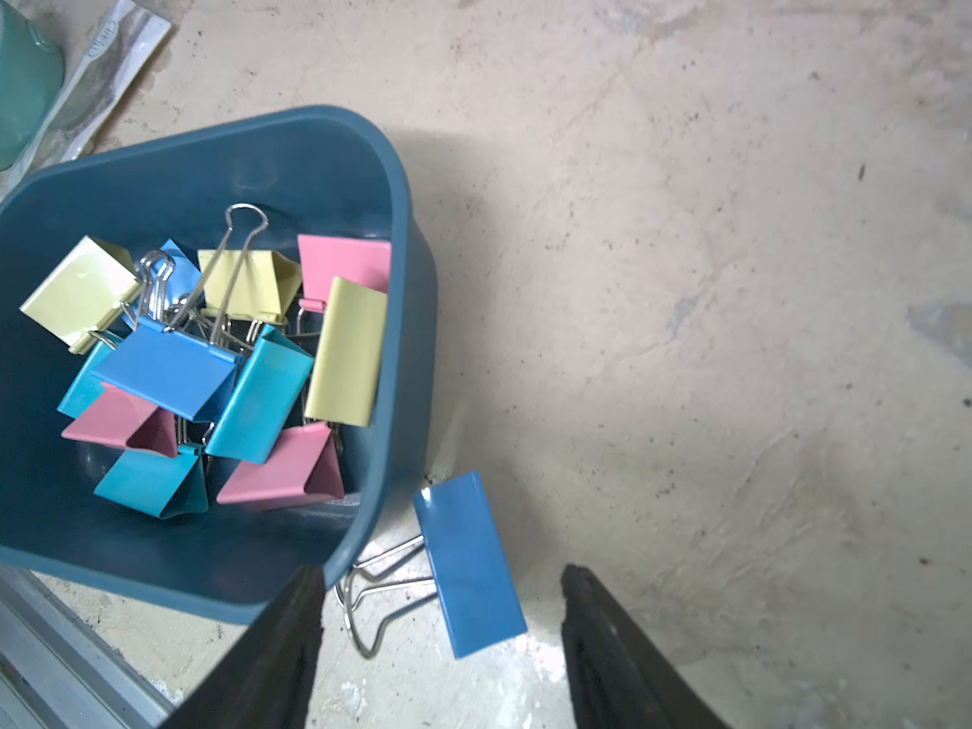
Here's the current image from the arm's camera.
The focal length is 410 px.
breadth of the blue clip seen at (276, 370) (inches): 1.0
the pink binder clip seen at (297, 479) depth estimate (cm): 16.5
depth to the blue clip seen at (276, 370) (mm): 171
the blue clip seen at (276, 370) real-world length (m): 0.052
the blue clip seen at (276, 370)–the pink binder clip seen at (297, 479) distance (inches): 1.7
